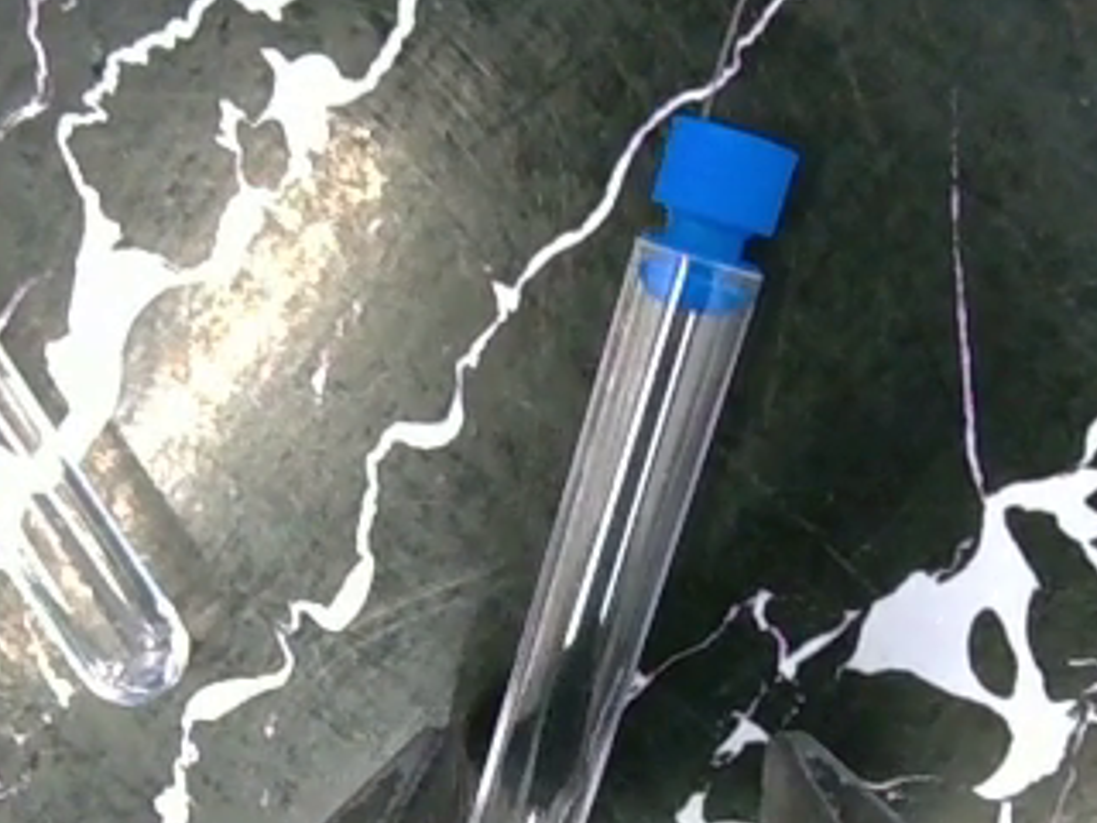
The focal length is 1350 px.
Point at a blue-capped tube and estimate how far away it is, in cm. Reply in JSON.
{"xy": [725, 176], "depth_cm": 12.8}
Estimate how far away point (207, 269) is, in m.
0.145
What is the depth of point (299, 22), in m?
0.137
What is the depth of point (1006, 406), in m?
0.139
